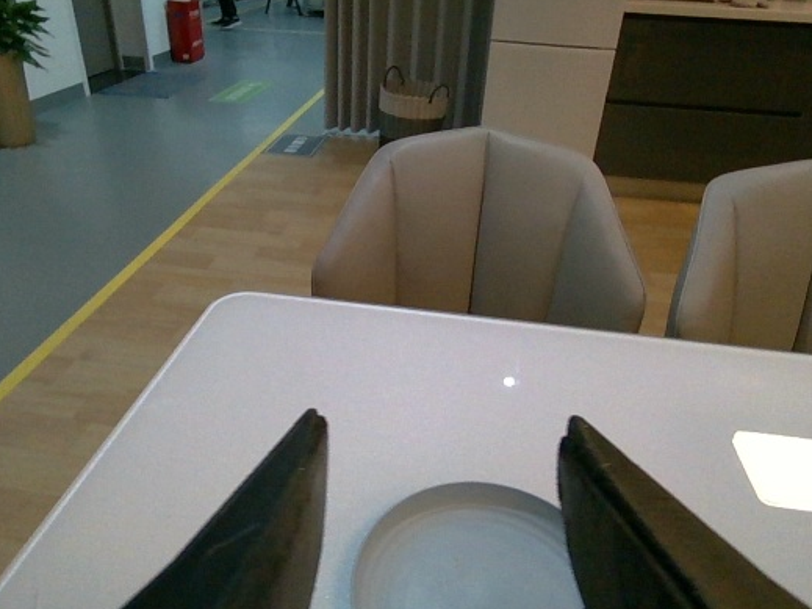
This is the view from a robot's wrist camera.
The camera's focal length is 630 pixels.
**Question:** How far do the fingertips need to slide left or right to match up with the plate at pixel [465, 583] (inches)? Format: JSON Positive means right.
**Answer:** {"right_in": 2.0}

**Question:** Does the hand have to go higher or lower in its camera image to point at the plate at pixel [465, 583]? Format: JSON
**Answer:** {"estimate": "down"}

**Question:** How far does the hand need to go straight ahead to be even with the plate at pixel [465, 583] (inches)? Format: JSON
**Answer:** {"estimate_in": 8.8}

